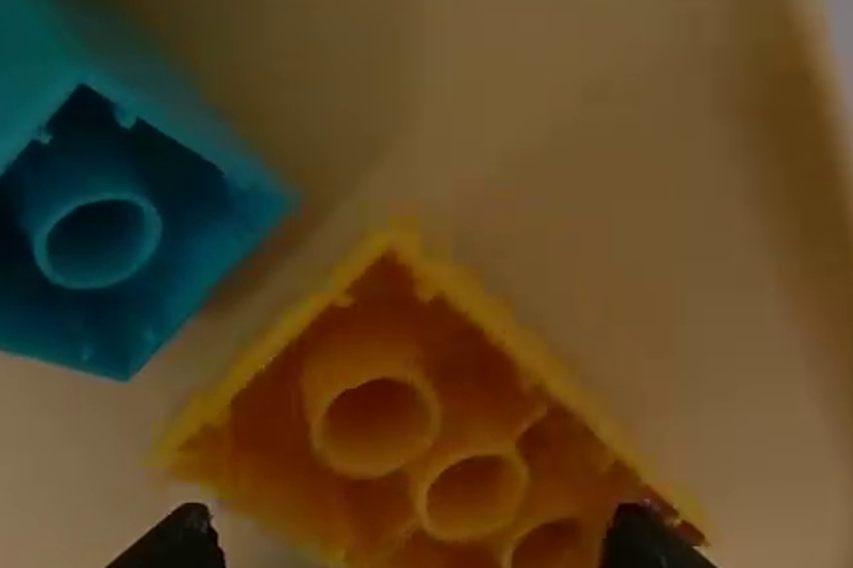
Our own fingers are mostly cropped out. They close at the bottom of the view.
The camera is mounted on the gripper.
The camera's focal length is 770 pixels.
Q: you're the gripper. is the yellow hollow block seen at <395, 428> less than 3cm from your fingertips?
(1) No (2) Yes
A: 2
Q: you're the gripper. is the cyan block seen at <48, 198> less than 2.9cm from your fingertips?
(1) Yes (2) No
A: 2
